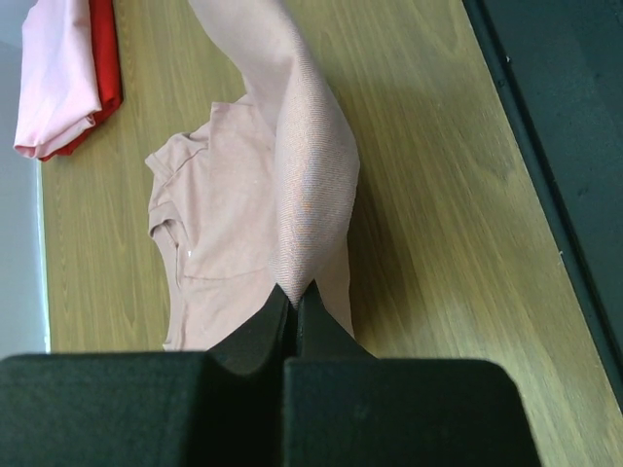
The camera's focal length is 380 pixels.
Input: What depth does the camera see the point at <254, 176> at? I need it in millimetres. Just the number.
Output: 380
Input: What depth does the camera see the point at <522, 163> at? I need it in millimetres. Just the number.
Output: 248
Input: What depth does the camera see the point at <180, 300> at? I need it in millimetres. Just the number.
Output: 429
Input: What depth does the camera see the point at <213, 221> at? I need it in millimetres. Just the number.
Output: 409
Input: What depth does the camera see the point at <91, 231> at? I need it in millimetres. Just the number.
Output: 558
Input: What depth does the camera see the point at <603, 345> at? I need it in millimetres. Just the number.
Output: 218
